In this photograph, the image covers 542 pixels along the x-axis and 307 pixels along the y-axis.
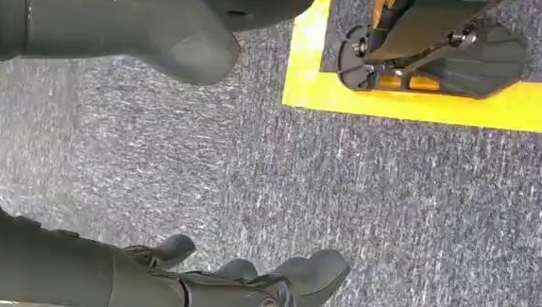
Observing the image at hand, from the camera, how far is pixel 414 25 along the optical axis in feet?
1.068

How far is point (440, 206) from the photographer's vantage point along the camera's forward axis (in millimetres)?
564

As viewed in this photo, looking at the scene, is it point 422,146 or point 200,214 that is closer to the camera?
point 422,146

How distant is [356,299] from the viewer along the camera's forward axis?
61.4cm

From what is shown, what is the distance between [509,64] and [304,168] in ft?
1.017

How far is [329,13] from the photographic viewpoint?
2.157 ft

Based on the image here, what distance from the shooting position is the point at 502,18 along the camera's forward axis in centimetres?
53.6

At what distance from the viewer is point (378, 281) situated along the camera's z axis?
0.600 m

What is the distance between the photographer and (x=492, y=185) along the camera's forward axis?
53.4 centimetres

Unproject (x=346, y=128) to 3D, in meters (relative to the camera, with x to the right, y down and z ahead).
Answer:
(0.113, -0.037, 0.638)

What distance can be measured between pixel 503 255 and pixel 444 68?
0.246 metres

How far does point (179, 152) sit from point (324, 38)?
360 millimetres

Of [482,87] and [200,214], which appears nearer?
[482,87]

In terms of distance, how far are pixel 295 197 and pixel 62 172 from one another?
679 mm

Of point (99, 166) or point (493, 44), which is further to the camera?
point (99, 166)

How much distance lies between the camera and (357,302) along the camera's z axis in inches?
24.18

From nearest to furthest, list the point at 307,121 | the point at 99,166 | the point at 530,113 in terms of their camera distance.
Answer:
the point at 530,113 → the point at 307,121 → the point at 99,166

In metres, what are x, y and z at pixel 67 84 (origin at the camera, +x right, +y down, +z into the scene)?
(-0.536, -0.182, 1.036)

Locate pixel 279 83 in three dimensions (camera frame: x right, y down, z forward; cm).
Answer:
(1.4, -11.9, 70.2)

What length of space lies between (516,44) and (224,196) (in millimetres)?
495

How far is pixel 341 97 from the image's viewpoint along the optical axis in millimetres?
642

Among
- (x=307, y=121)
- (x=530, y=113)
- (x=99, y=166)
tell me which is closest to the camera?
(x=530, y=113)

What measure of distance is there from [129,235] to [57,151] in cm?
35.8
